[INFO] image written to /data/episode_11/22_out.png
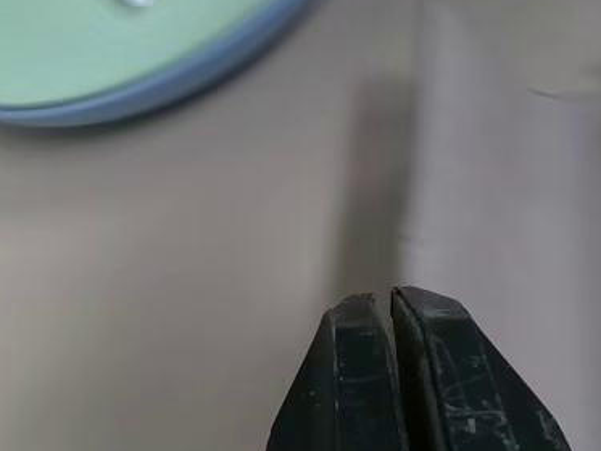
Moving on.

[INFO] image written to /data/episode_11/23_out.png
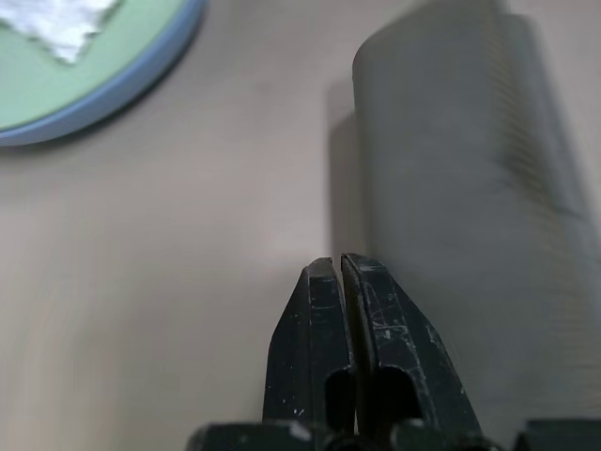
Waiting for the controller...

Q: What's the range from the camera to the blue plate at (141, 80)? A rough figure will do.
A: Looking through the camera, the blue plate at (141, 80) is about 8 inches away.
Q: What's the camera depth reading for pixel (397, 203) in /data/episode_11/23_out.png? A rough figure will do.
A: Pixel (397, 203) in /data/episode_11/23_out.png has a depth from the camera of 4 inches.
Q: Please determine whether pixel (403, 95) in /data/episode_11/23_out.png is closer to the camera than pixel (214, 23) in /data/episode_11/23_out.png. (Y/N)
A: Y
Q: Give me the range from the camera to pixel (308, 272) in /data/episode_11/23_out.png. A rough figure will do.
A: Pixel (308, 272) in /data/episode_11/23_out.png sits 3 inches from the camera.
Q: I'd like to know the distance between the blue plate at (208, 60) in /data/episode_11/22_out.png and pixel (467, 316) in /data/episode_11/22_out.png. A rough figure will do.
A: Straight-line distance, the blue plate at (208, 60) in /data/episode_11/22_out.png to pixel (467, 316) in /data/episode_11/22_out.png: 6 inches.
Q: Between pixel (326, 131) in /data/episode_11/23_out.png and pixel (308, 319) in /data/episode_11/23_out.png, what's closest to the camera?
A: Between pixel (308, 319) in /data/episode_11/23_out.png and pixel (326, 131) in /data/episode_11/23_out.png, the nearer to the camera turns out to be pixel (308, 319) in /data/episode_11/23_out.png.
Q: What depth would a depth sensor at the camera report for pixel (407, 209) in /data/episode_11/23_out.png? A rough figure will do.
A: The camera depth at pixel (407, 209) in /data/episode_11/23_out.png is 4 inches.
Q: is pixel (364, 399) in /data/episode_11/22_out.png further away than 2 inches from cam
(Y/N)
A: Y
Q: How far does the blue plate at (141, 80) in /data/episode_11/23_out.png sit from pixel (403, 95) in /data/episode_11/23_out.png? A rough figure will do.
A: The real-world distance between pixel (403, 95) in /data/episode_11/23_out.png and the blue plate at (141, 80) in /data/episode_11/23_out.png is approximately 6 inches.
